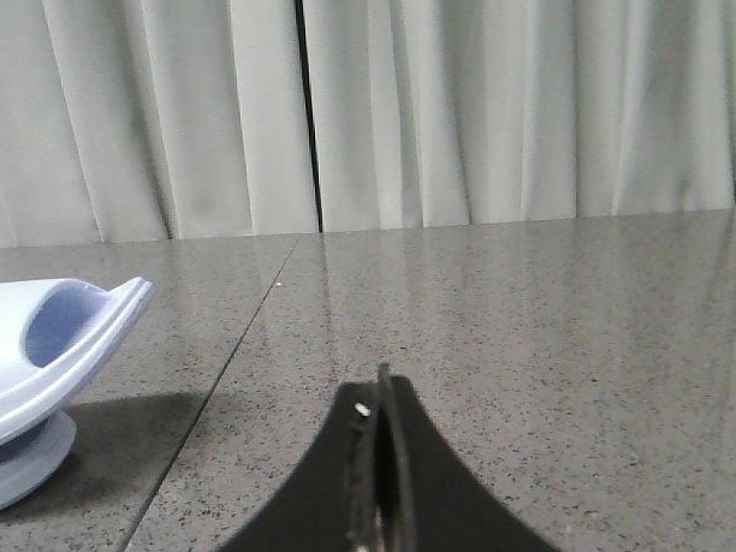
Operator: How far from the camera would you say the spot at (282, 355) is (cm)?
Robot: 42.3 cm
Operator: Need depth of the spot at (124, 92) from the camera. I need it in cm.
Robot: 72.1 cm
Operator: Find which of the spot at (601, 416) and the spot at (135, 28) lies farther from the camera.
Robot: The spot at (135, 28)
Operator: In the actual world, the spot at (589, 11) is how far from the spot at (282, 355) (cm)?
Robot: 53.2 cm
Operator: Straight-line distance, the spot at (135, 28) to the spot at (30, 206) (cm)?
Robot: 27.1 cm
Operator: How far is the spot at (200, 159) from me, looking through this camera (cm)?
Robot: 75.4 cm
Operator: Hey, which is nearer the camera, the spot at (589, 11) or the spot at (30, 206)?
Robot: The spot at (589, 11)
